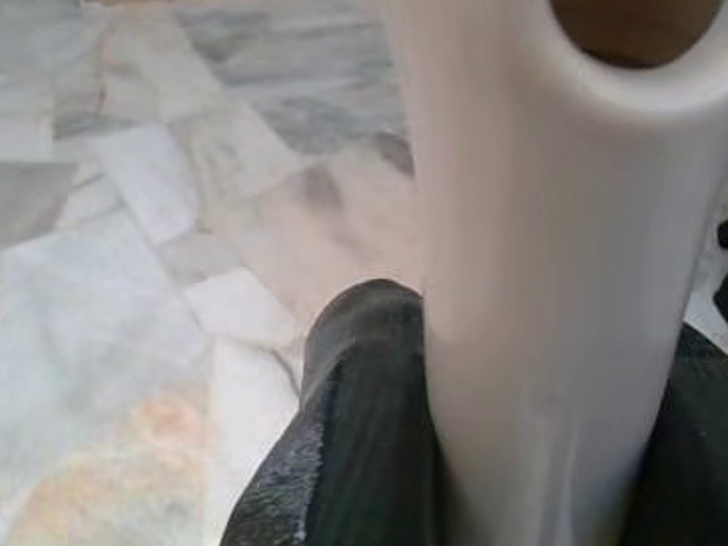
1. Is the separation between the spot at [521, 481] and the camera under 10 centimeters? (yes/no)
yes
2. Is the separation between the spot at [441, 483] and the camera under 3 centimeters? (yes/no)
no
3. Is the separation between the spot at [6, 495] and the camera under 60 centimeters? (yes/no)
no
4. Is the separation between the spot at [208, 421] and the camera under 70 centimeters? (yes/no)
no
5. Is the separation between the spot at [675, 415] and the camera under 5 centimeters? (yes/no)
no
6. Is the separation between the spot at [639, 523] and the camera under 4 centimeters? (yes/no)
no
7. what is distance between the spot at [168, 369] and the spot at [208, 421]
11.0 centimeters
